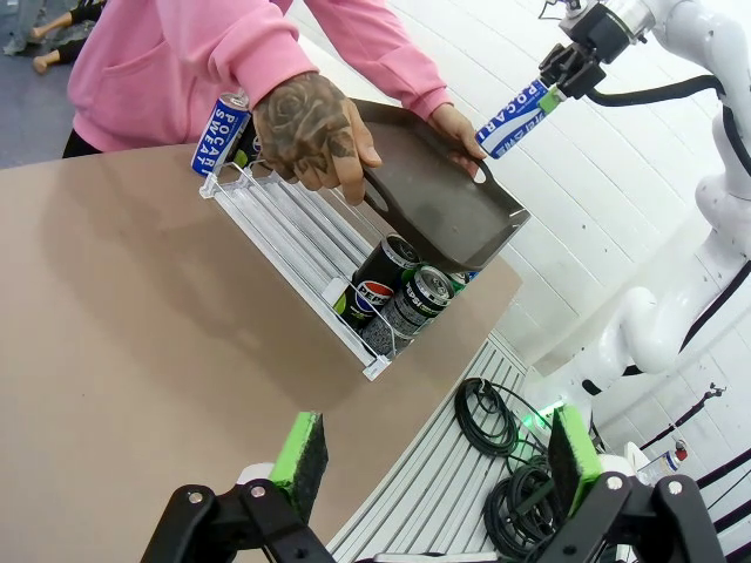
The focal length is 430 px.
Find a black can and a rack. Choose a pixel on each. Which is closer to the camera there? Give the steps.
Black can: at (392, 263), depth ≈ 49.8 cm
Rack: at (311, 241), depth ≈ 66.5 cm
Comparison: 49.8 < 66.5
Closer: black can
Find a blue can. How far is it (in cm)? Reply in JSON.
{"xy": [535, 100], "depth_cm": 52.0}
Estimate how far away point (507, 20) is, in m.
1.618
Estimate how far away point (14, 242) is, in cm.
35.4
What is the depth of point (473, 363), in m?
0.960
